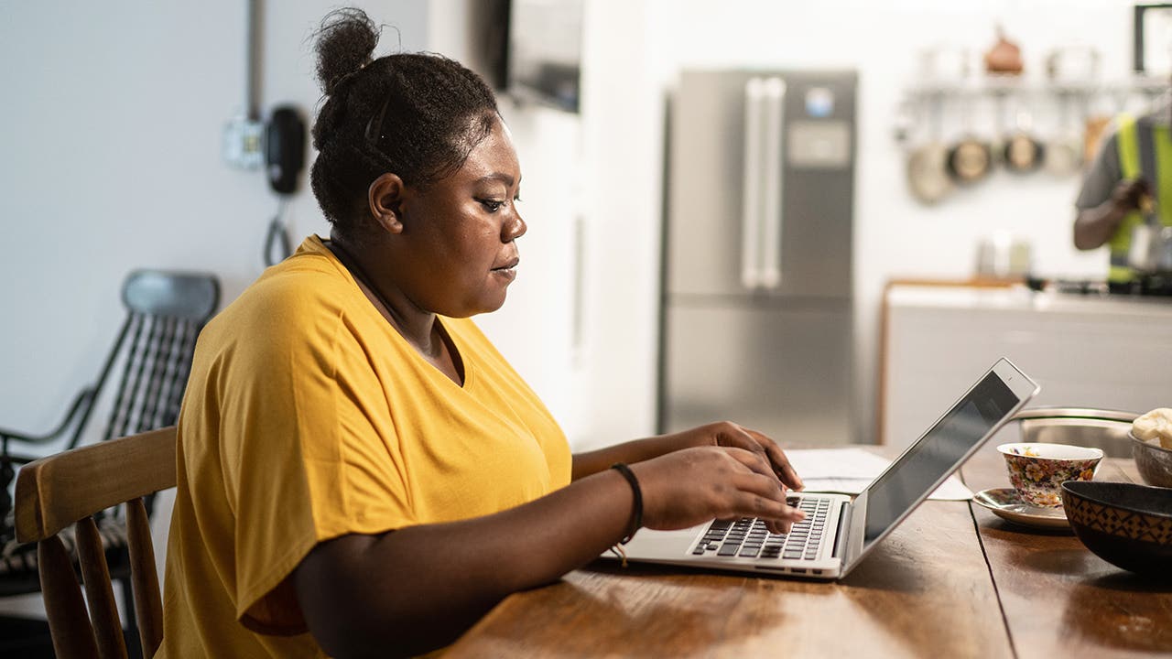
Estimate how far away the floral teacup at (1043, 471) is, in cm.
115.3
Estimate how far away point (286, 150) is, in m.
2.36
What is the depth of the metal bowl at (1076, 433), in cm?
148.2
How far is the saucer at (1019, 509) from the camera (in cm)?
114.7
